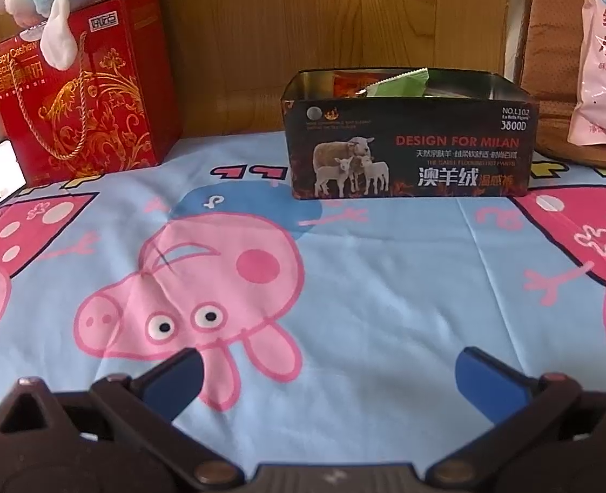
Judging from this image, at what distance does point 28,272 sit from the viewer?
0.958 ft

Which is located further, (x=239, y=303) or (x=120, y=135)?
(x=120, y=135)

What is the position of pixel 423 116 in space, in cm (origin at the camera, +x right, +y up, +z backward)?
(8.8, 9.7, -27.7)

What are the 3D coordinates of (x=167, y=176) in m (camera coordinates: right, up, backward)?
(-0.137, 0.071, -0.388)

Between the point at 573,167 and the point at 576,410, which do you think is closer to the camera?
the point at 576,410

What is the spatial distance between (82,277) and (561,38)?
1.870 ft

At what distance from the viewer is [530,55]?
0.403 metres

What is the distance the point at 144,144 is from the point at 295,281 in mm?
271

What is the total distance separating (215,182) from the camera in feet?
1.217

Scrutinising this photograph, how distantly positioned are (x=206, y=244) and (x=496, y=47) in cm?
41.6

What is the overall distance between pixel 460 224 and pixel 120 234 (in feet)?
0.895

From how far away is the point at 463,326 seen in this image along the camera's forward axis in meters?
0.209

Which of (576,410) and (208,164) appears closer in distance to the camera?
(576,410)

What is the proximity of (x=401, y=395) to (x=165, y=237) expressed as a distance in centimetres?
21.5

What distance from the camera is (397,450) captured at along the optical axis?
160 mm

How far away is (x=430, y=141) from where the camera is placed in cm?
28.8

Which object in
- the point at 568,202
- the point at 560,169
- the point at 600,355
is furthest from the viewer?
the point at 560,169

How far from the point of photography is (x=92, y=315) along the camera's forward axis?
24.5 centimetres

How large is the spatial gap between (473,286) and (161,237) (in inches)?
9.16

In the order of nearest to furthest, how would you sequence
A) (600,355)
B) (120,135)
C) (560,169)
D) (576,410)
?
1. (576,410)
2. (600,355)
3. (560,169)
4. (120,135)

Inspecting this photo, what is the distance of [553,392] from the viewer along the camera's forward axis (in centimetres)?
7.7

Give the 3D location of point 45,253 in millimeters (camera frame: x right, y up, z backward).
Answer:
(-235, -4, -311)

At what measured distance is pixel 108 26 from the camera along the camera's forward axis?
327 mm
